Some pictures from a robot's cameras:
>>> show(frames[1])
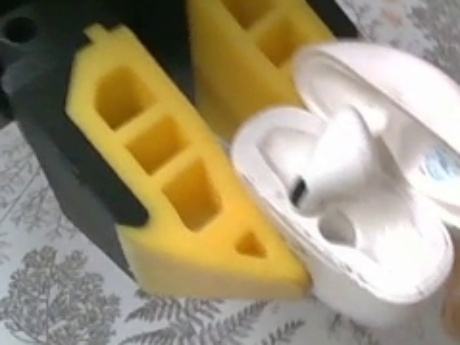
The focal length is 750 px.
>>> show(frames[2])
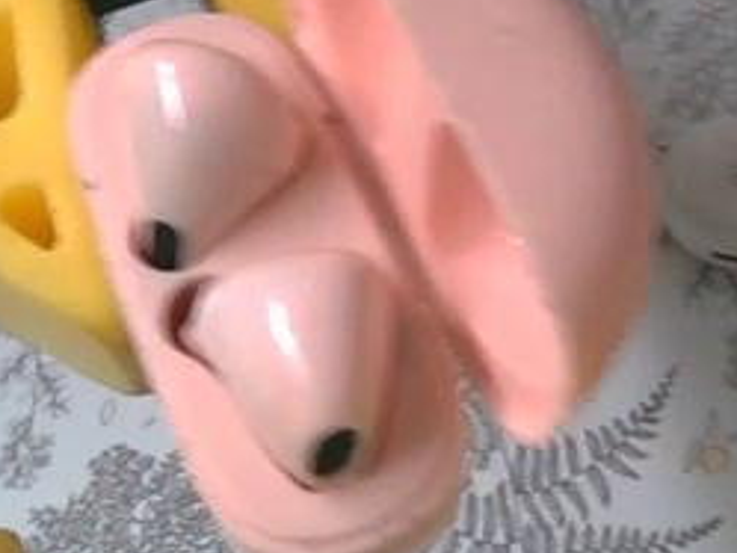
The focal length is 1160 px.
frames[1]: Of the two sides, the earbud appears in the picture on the right.
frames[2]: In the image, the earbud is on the left.
